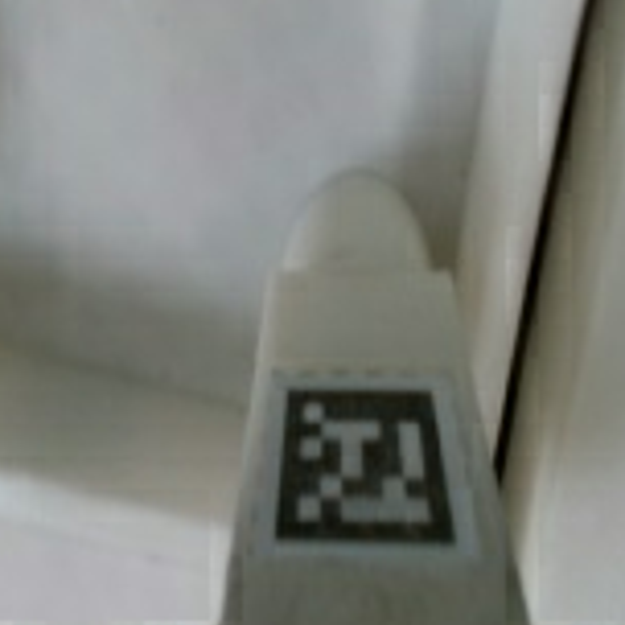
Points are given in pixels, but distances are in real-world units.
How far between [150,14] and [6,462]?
0.189 feet

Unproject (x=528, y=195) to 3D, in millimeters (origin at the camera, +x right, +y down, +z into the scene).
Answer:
(35, -11, 105)

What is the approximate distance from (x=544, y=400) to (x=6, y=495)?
10.3cm

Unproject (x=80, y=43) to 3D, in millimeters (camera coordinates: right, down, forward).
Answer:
(-46, -30, 130)

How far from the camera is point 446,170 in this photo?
12.7 centimetres

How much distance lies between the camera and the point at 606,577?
0.116 metres

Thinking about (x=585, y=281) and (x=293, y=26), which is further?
(x=293, y=26)

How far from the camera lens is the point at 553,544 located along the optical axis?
11.6 cm

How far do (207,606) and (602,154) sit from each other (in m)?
0.078

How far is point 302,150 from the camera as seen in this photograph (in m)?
0.130

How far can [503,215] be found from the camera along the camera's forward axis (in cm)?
10.5

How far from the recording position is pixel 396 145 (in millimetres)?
127

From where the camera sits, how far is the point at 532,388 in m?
0.115

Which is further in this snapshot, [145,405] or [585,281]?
[145,405]

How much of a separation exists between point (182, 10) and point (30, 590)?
0.073 m

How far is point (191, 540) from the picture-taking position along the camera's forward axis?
11.4cm

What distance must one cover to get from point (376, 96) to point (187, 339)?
0.051 meters

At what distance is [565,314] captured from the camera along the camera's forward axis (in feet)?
0.354

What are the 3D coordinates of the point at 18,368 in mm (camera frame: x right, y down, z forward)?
(-65, 7, 144)

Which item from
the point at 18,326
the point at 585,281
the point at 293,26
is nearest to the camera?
the point at 585,281

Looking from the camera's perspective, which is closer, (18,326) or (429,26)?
(429,26)

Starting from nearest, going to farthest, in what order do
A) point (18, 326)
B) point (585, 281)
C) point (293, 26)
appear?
point (585, 281)
point (293, 26)
point (18, 326)

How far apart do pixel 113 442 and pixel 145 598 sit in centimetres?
2.3
